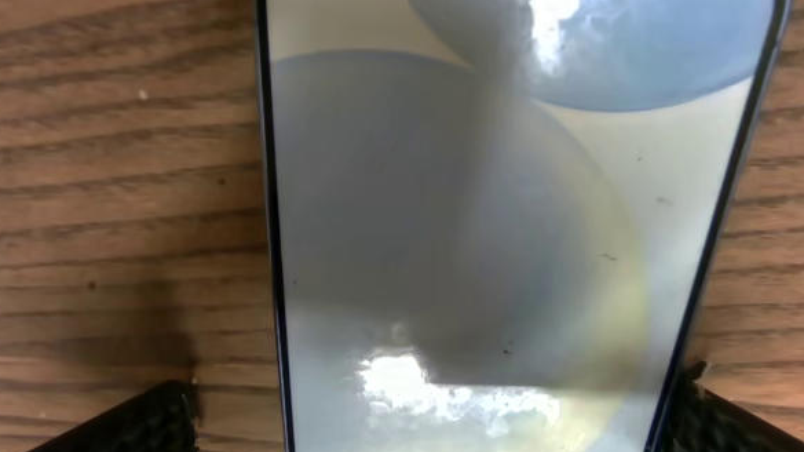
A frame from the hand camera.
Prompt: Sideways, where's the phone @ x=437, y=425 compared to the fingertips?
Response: 0.7cm right.

